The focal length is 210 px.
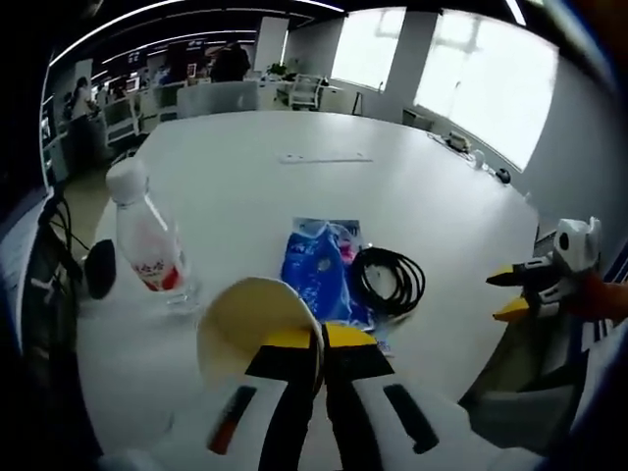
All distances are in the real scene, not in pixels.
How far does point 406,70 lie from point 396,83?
0.989ft

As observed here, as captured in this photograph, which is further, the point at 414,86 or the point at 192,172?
the point at 414,86

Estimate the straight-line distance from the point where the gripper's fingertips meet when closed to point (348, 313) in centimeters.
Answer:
8.2

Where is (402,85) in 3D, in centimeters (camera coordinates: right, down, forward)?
(124.1, -222.1, 234.4)

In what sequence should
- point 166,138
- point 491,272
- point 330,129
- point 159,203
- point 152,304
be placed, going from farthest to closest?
1. point 330,129
2. point 166,138
3. point 491,272
4. point 159,203
5. point 152,304

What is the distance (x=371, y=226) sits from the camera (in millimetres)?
363

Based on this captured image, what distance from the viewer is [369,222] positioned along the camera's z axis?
370 millimetres

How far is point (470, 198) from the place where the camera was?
0.589 m

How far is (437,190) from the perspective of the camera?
0.549 m

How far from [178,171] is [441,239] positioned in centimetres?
60.5

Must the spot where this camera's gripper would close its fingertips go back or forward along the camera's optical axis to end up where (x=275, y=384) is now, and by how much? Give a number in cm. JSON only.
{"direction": "back", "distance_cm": 6.4}

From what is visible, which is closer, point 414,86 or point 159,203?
point 159,203

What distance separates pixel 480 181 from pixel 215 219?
45.97 inches

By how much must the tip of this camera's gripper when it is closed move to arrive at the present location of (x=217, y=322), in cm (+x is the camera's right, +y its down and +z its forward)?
(-6.2, 0.5, -1.5)

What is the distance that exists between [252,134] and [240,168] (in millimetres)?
243

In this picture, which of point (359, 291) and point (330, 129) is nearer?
point (359, 291)

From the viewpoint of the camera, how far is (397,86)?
7.935 feet

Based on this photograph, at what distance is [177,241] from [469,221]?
62.8 cm

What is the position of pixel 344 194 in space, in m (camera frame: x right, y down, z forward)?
(0.051, -0.080, 0.419)

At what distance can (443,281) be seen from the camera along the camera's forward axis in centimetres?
29.9

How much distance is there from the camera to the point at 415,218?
0.411 metres

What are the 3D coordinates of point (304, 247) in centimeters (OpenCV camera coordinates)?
(-2.0, 1.8, 26.6)

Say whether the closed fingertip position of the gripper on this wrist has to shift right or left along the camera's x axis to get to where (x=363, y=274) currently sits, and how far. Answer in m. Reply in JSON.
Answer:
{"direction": "right", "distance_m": 0.056}

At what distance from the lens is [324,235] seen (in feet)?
0.867

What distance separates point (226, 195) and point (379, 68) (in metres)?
3.770

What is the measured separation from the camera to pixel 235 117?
74.3cm

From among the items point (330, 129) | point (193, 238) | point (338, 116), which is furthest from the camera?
point (338, 116)
